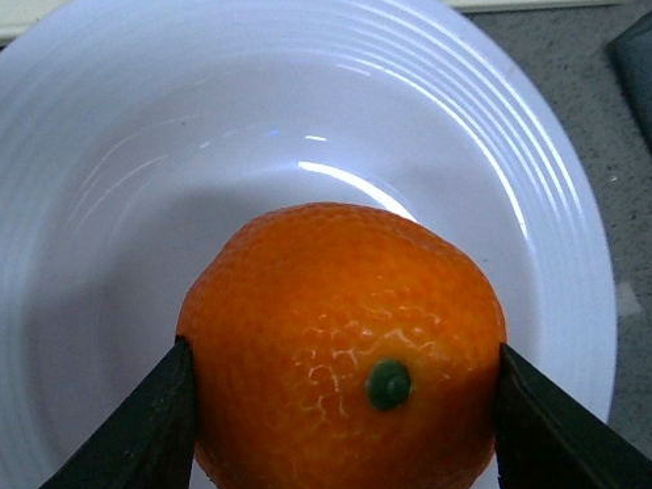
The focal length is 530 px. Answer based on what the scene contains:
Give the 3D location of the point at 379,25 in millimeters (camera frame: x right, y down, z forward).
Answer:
(16, -67, 164)

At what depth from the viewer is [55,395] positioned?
0.126 m

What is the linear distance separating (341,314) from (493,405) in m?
0.032

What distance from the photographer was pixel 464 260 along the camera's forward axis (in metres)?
0.103

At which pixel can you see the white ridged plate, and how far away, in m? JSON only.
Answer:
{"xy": [525, 183], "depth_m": 0.177}

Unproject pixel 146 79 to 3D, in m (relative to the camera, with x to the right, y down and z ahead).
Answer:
(-0.049, -0.045, 0.141)

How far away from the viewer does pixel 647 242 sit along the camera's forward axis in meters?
0.250

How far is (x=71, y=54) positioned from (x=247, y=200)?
64mm

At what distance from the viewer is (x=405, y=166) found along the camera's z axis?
177 mm

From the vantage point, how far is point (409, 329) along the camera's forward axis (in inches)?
3.43

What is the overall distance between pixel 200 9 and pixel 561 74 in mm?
168

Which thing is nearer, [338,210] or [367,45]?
[338,210]

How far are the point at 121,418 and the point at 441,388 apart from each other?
51 mm

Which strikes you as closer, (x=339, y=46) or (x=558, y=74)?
(x=339, y=46)

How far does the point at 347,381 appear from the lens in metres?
0.084

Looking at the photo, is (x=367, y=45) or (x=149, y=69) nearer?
(x=149, y=69)

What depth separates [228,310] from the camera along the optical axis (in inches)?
3.59

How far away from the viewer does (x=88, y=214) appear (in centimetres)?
13.7
